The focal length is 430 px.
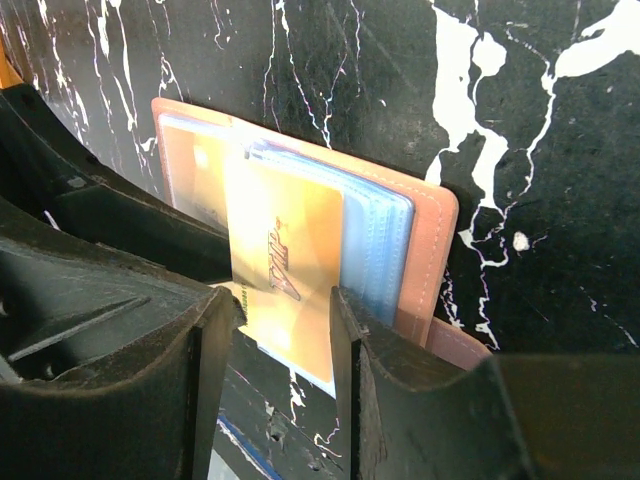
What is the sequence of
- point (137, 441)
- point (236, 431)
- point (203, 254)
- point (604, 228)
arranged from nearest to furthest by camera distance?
point (137, 441) < point (604, 228) < point (203, 254) < point (236, 431)

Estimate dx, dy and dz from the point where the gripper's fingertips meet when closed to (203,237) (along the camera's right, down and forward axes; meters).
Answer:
(-0.035, -0.020, 0.033)

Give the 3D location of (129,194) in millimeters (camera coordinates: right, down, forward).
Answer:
(-78, -19, 174)

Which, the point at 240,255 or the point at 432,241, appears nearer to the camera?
the point at 432,241

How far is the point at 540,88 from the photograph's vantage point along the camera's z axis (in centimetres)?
9.2

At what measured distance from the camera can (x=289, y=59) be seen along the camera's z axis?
0.461ft

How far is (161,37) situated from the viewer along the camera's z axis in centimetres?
19.4

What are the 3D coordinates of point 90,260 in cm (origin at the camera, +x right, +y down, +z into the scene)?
(-7.5, 0.7, 13.7)

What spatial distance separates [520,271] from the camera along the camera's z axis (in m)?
0.108

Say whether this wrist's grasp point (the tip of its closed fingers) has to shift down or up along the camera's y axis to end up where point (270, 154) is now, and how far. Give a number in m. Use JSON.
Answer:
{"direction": "up", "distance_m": 0.049}

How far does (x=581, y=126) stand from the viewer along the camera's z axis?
0.089 m

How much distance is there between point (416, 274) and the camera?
0.411 feet

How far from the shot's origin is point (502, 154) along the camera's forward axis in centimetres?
10.2

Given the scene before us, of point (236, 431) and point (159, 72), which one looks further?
point (236, 431)

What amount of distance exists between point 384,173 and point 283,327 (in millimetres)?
84

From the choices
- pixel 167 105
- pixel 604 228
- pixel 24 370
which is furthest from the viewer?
pixel 167 105

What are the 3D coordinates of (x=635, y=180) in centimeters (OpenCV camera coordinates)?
(6.0, -1.1, 8.5)

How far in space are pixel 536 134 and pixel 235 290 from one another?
0.136 meters

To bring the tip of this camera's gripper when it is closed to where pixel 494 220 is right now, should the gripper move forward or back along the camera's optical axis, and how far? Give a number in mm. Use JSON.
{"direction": "back", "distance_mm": 40}

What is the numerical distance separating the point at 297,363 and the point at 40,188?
128 millimetres

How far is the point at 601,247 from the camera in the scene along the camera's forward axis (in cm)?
9.3

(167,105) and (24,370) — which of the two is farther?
(167,105)

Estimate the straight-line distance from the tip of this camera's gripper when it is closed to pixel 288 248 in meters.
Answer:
0.019

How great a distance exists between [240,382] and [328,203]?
175 mm

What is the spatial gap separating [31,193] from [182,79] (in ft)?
0.263

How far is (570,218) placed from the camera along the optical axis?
0.096 m

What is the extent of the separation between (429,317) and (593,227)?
50 mm
